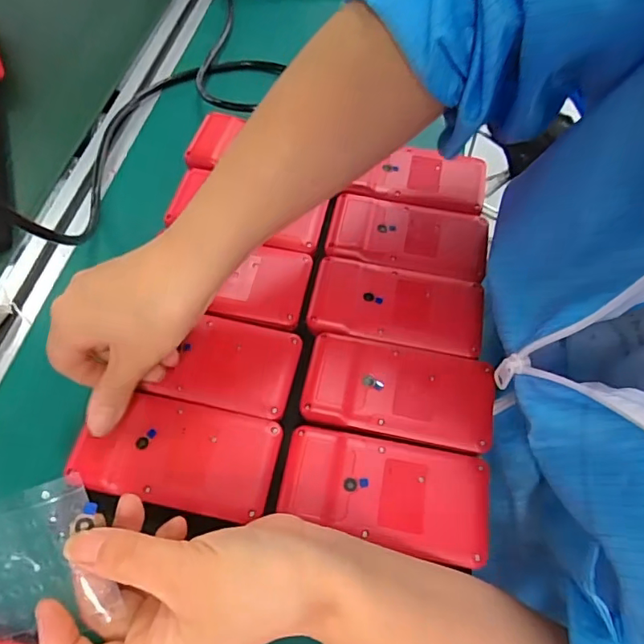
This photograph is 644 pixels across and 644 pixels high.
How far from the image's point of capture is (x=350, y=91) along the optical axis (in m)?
0.249

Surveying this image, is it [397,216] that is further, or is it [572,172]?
[397,216]

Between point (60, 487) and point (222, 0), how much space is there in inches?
22.87

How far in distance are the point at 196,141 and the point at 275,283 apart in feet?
0.491

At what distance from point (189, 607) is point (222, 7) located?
61.5cm

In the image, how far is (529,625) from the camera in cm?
25.9

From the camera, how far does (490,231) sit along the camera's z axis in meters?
0.398

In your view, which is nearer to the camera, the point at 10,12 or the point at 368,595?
the point at 368,595

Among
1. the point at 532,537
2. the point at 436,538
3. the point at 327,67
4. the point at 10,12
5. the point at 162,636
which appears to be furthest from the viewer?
the point at 10,12

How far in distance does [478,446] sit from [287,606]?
0.151 metres

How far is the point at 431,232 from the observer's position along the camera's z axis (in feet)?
1.300

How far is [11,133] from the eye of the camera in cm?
49.8

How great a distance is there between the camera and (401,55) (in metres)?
0.244

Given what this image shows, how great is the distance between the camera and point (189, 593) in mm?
213

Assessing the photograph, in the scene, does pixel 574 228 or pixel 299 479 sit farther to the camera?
pixel 299 479

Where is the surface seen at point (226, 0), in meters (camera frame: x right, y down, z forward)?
(-0.111, -0.375, 0.602)

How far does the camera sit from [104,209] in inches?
17.25

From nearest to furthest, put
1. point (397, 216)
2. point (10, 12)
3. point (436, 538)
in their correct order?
point (436, 538), point (397, 216), point (10, 12)

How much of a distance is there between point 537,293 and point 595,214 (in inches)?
1.97

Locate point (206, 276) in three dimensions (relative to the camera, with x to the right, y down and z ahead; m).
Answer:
(-0.061, -0.024, 0.271)

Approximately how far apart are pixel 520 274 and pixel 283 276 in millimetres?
167

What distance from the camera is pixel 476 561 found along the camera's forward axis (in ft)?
0.927

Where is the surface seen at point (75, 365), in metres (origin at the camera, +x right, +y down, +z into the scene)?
(-0.144, 0.026, 0.302)
